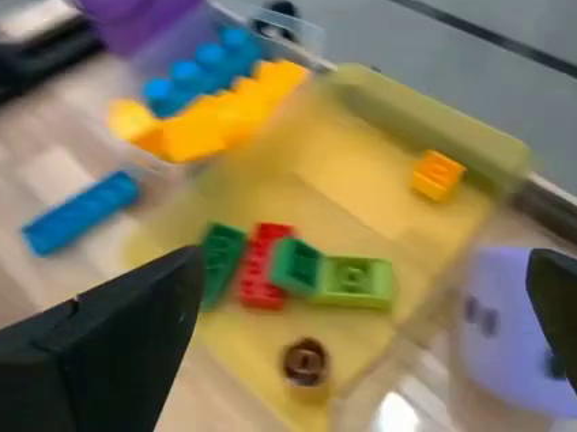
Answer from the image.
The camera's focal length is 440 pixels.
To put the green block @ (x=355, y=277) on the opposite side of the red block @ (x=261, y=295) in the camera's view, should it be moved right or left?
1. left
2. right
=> 1
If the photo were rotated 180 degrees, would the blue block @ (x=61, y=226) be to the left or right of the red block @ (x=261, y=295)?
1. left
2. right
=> 2
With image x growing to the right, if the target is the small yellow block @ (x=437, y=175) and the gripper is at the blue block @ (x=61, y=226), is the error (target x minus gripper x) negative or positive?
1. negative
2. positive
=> 2
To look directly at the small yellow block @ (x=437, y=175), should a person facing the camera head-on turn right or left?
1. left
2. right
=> 1
